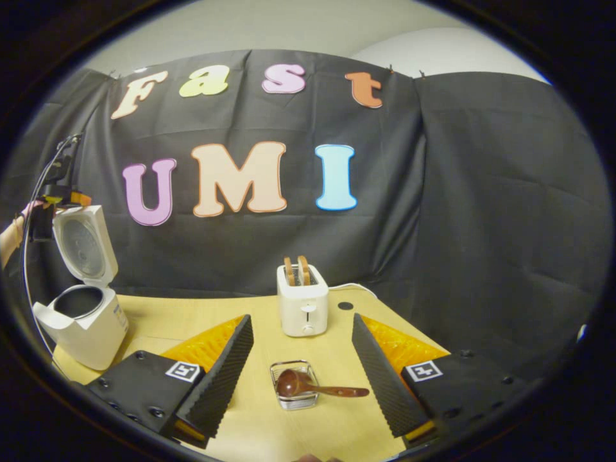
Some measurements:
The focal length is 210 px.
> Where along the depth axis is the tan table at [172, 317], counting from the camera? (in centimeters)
The distance between the lens and the tan table at [172, 317] is 52.6 cm.
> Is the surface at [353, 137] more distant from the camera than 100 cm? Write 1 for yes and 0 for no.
0
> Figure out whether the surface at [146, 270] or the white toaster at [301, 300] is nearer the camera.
Looking at the white toaster at [301, 300] and the surface at [146, 270], the camera sits closer to the white toaster at [301, 300].
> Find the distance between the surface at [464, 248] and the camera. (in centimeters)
The estimated depth of the surface at [464, 248] from the camera is 66.5 cm.
